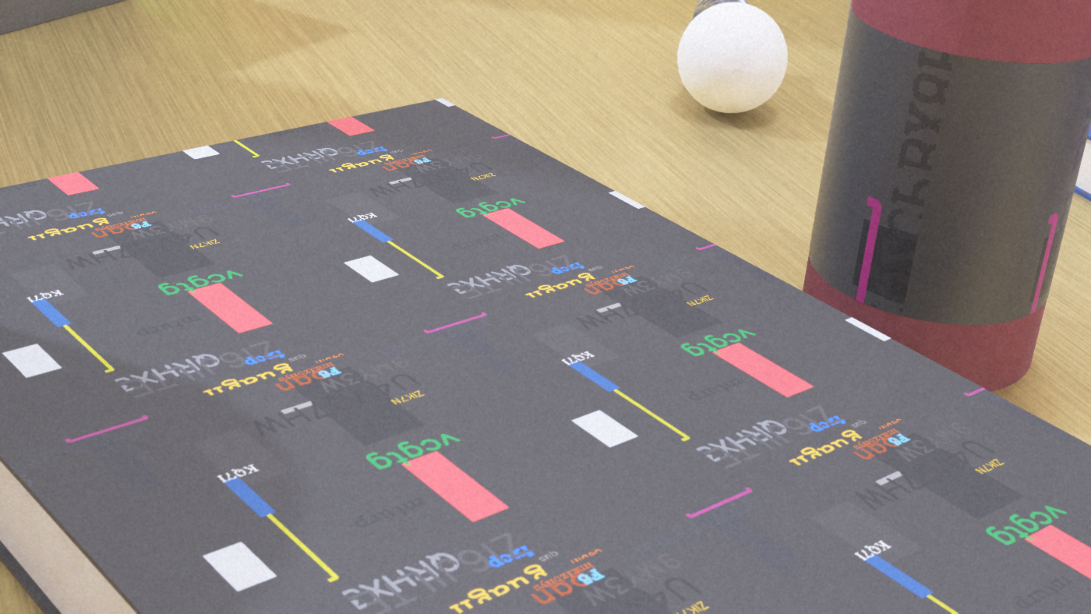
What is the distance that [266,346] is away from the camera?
0.262 metres

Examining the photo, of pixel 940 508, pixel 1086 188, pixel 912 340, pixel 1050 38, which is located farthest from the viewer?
pixel 1086 188

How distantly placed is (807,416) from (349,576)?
0.082 metres

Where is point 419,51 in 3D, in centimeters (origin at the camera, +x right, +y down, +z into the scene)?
(-3.5, -7.1, 45.6)

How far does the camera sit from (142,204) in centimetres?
30.6

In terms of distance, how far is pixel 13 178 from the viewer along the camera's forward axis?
0.360 metres

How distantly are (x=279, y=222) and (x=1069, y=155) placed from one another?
143 millimetres

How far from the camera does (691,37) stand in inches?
16.54

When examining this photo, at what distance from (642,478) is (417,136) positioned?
13.2 cm

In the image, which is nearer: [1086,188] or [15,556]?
[15,556]

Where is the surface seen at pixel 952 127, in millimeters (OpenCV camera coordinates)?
(70, -31, 283)

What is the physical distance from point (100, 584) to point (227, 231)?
0.319ft

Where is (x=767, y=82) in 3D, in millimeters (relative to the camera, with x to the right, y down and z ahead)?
(56, -57, 418)

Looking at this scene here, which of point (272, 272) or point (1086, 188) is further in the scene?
point (1086, 188)

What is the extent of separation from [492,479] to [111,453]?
5.4 cm

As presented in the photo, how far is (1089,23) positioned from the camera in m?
0.278

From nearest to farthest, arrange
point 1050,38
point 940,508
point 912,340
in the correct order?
point 940,508, point 1050,38, point 912,340

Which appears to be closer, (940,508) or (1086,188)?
(940,508)

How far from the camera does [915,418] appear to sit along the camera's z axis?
0.258 m

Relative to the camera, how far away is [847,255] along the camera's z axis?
30.4cm

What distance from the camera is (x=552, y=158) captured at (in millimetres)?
341

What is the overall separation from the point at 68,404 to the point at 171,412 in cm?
1.5

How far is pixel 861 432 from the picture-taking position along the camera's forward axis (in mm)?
253
